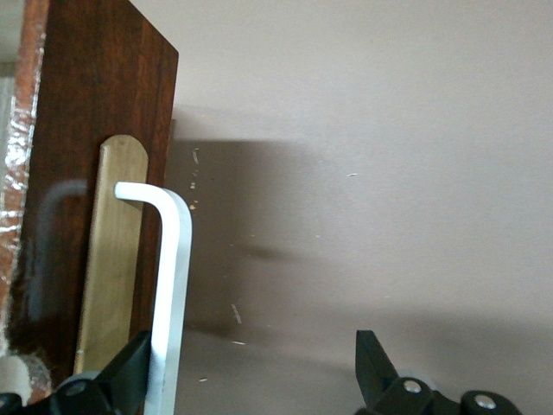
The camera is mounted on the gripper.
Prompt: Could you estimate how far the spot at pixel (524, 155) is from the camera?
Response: Approx. 9.2 inches.

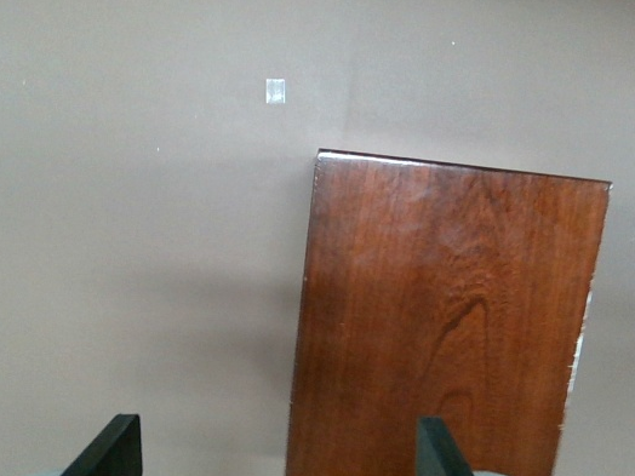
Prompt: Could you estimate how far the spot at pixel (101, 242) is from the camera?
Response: Approx. 23.8 inches.

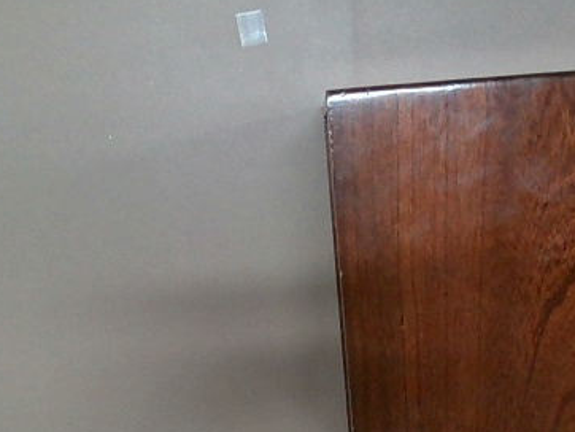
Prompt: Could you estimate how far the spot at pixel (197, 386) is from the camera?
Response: Approx. 24.1 inches.

